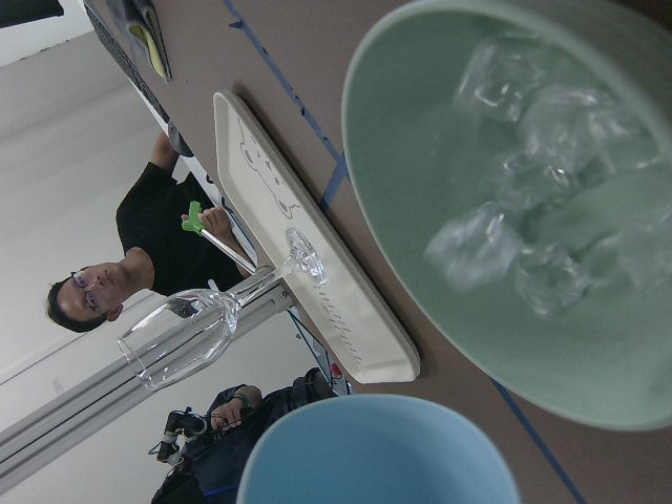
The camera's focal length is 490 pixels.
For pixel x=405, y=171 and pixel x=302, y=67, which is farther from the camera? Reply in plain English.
Between pixel x=405, y=171 and pixel x=302, y=67, the greater distance from the camera belongs to pixel x=302, y=67.
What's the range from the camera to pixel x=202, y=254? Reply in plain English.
The camera is separated from pixel x=202, y=254 by 164 centimetres.
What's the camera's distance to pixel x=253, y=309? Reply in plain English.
The camera is separated from pixel x=253, y=309 by 68 centimetres.
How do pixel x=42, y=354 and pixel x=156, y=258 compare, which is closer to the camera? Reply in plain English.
Out of pixel x=42, y=354 and pixel x=156, y=258, closest to the camera is pixel x=156, y=258.
